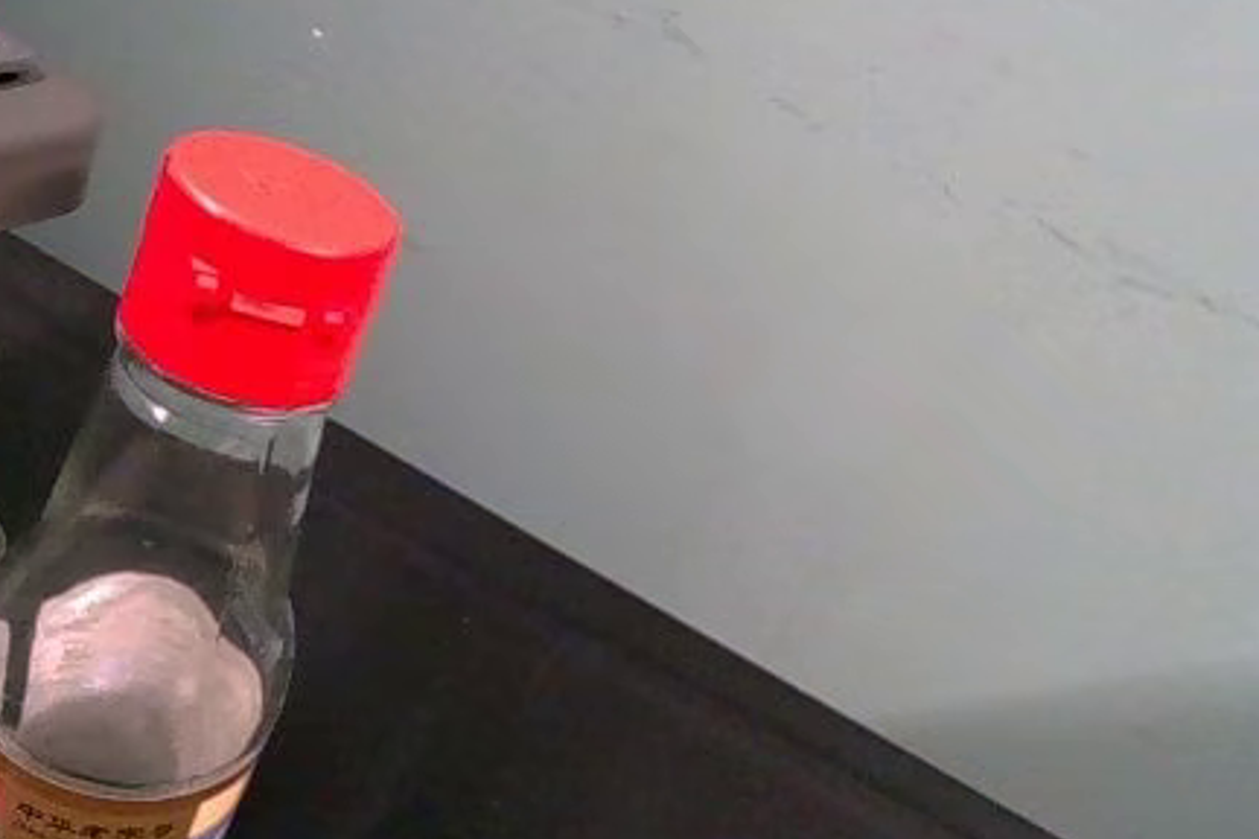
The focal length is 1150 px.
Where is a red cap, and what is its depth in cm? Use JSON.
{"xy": [269, 243], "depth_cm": 12.9}
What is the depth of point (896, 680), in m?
0.739
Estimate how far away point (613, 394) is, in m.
0.718
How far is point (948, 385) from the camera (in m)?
0.650
